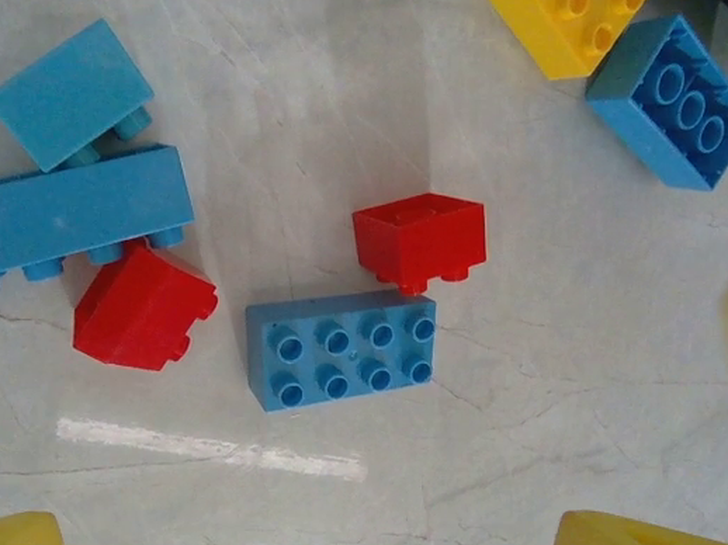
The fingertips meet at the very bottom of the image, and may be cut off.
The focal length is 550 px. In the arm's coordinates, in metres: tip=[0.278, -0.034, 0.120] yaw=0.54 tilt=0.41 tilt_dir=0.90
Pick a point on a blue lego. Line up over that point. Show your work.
Blue lego: at (342, 347)
Going straight down, the gripper lands at: (188, 348)
Offset right in the picture ≈ 0.045 m
Offset up in the picture ≈ 0.001 m
Picture right, in the arm's axes = (cos(yaw), sin(yaw)) = (cos(0.54), sin(0.54)) = (0.858, 0.514)
Picture up, in the arm's axes = (-sin(yaw), cos(yaw)) = (-0.514, 0.858)
Move = offset right × picture right + offset up × picture up = 0.045 × (0.858, 0.514) + 0.001 × (-0.514, 0.858) = (0.038, 0.024) m
Goal = tip + move = (0.278, -0.034) + (0.038, 0.024) = (0.316, -0.010) m
Length of the move = √(0.038² + 0.024²) = 0.045 m
Lined up to begin with (within 0.02 m)? 0.045 ≥ 0.02, so no
